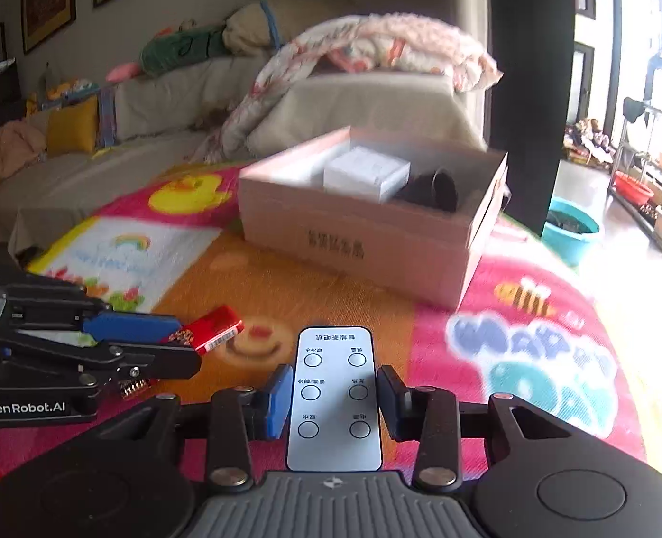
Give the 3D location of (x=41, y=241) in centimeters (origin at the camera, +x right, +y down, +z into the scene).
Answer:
(-96.6, -10.8, 88.6)

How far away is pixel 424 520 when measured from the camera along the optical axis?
0.043m

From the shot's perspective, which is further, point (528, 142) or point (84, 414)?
point (528, 142)

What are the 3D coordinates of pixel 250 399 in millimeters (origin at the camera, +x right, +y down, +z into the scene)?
(-23, 37, 95)

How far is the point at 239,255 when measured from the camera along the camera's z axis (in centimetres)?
30.3

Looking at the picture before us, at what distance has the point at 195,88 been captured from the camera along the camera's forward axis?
1116mm

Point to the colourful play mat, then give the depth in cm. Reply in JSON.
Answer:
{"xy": [541, 347], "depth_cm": 19.9}

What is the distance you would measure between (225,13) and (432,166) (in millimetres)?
1259

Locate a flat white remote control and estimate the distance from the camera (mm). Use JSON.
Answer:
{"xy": [333, 397], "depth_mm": 128}

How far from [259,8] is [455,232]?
3.842ft

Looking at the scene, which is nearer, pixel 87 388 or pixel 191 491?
pixel 191 491

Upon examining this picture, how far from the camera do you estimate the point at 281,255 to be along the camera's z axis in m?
0.299

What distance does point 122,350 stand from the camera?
0.368 ft

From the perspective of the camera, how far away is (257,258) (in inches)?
11.71

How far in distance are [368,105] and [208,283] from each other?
34.6 centimetres

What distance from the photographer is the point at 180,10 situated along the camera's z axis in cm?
111.4

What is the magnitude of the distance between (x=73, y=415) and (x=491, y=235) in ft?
1.124

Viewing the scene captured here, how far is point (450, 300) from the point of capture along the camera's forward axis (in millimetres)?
231

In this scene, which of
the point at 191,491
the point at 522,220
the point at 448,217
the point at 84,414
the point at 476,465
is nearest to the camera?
the point at 191,491
